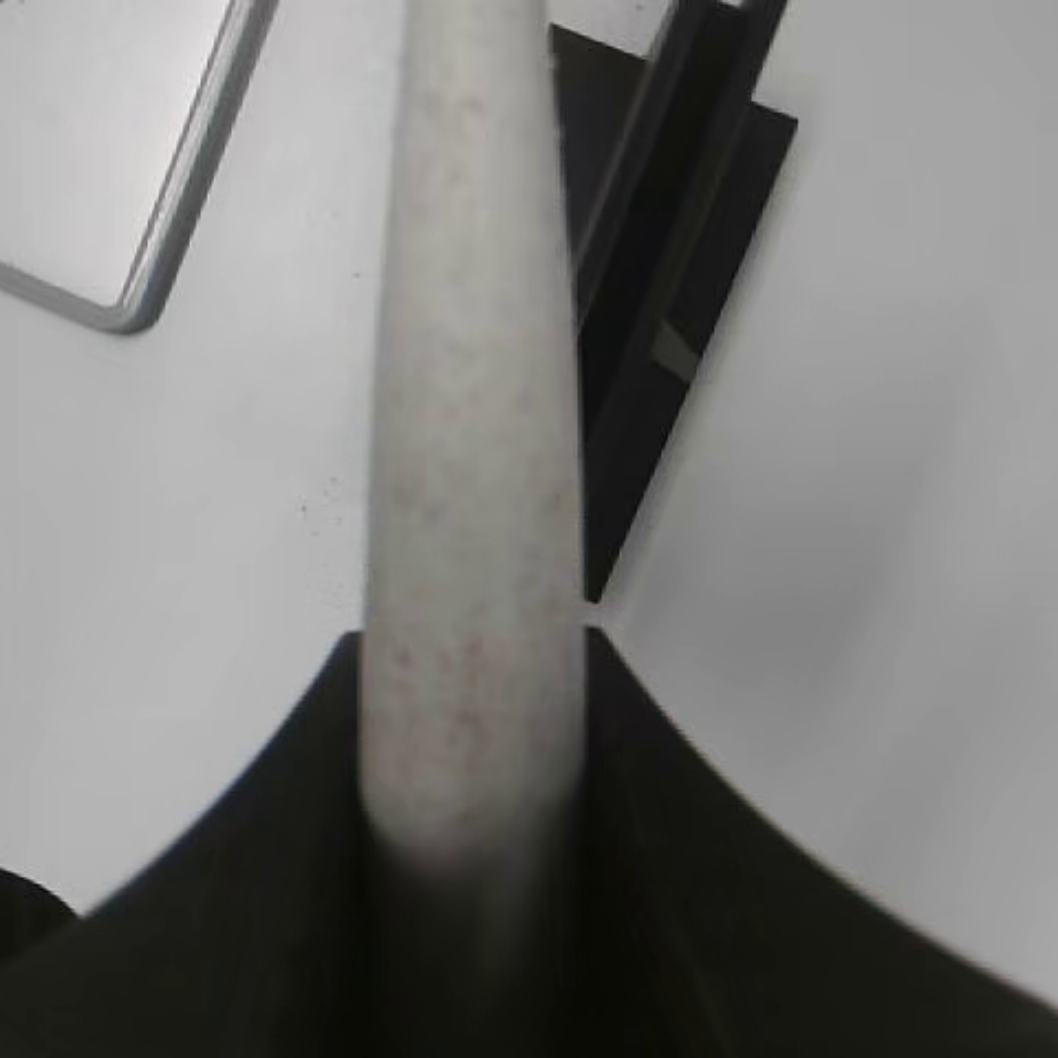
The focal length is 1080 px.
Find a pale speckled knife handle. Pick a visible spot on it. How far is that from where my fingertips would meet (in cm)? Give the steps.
Where the fingertips would meet: at (476, 715), depth ≈ 12.1 cm
Pale speckled knife handle: at (474, 666), depth ≈ 8.4 cm
Ahead = object depth − fingertip depth = 8.4 − 12.1 = -3.7 cm
Right of the fingertips ≈ 0.0 cm
Down from the fingertips ≈ -1.2 cm
Distance = √(ahead² + right² + down²) = √((-3.7)² + 0.0² + (-1.2)²) = 3.9 cm
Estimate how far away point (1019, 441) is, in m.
0.34
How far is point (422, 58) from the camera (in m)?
0.09
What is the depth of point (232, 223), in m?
0.34
